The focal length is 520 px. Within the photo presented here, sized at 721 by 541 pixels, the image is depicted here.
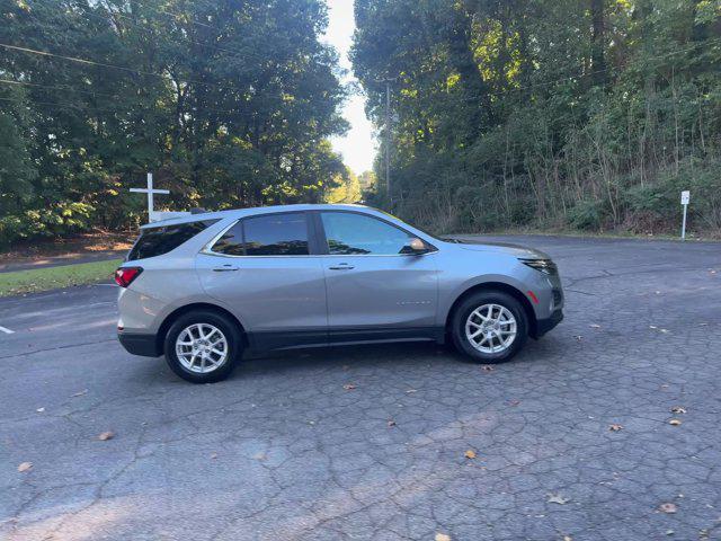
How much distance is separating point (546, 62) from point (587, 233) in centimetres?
1178

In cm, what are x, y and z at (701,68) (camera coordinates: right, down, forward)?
(1511, -896, 2314)

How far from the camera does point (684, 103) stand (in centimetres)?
2170

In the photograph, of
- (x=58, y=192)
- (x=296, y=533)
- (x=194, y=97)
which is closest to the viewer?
(x=296, y=533)

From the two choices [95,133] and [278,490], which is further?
[95,133]

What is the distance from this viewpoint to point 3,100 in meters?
23.5

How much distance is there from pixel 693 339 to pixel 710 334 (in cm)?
36

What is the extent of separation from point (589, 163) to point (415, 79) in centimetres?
1547

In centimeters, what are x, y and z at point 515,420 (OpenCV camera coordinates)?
(116, 113, 391)

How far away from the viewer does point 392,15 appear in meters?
33.2

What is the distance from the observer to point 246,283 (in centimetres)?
508

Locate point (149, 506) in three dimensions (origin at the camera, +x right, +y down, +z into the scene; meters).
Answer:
(-1.23, 1.38, 3.04)

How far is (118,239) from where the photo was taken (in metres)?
31.0

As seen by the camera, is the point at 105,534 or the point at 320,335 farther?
the point at 320,335

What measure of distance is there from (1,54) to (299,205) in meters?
27.1

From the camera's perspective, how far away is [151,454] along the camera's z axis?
12.1ft

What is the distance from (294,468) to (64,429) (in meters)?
2.09

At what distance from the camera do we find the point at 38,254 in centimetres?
2594

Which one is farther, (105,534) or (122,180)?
(122,180)

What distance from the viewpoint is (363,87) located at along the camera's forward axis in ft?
129

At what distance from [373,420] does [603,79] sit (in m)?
29.4

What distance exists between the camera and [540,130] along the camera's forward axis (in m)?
27.9

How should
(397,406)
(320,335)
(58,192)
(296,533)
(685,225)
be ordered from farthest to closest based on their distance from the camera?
(58,192)
(685,225)
(320,335)
(397,406)
(296,533)
